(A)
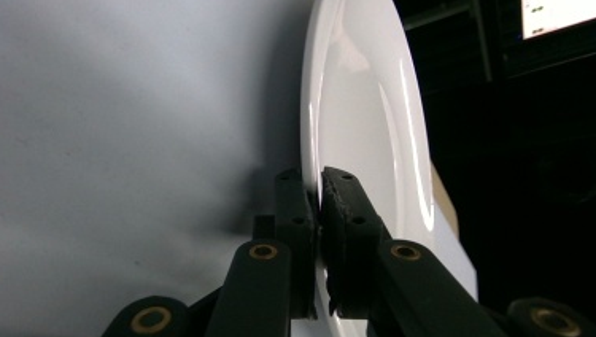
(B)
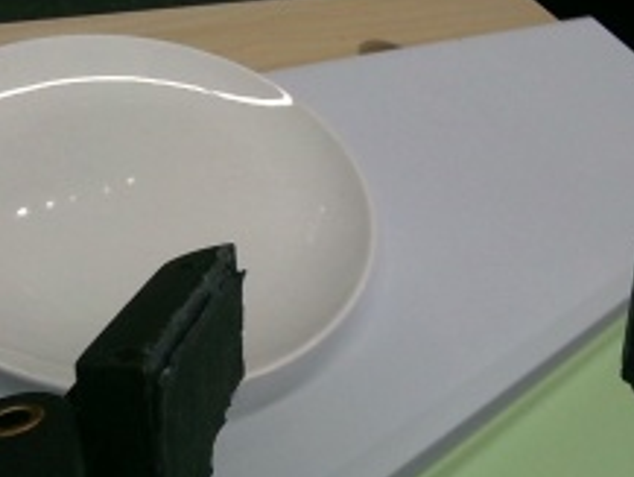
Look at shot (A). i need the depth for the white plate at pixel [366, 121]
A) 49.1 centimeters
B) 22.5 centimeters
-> B
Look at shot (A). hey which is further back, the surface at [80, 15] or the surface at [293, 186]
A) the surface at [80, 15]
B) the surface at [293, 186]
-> B
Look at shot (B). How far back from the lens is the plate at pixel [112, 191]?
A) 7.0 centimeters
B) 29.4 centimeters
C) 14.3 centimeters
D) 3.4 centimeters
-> B
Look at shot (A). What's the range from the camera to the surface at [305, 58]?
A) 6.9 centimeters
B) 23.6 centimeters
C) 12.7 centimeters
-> C
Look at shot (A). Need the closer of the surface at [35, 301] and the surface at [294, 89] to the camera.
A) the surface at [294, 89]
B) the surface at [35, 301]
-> B
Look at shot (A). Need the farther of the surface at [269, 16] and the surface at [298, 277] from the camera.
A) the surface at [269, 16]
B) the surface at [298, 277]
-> A
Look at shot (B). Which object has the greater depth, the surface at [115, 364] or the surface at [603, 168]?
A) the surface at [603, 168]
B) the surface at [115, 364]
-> A
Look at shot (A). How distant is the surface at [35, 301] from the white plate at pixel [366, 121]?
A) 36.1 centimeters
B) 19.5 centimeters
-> B
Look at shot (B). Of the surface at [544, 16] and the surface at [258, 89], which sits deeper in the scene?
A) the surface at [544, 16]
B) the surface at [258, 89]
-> A
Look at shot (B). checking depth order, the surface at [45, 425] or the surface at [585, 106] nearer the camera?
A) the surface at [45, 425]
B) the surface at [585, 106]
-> A
